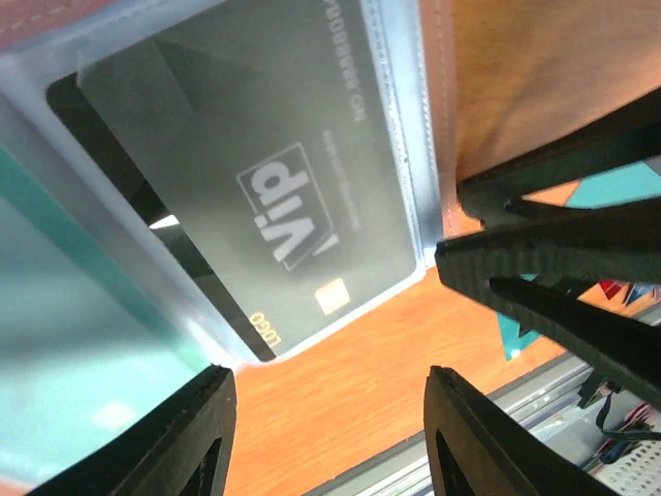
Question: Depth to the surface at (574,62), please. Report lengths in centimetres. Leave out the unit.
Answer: 12.4

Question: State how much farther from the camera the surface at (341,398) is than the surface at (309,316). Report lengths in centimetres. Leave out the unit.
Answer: 6.1

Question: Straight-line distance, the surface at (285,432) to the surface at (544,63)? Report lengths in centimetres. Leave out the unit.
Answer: 16.4

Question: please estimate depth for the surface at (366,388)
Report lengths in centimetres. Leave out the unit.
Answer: 18.1

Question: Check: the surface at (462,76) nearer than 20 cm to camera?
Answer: Yes

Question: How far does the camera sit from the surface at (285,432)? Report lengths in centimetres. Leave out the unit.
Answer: 17.0

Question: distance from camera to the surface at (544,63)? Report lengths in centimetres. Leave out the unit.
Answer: 11.8

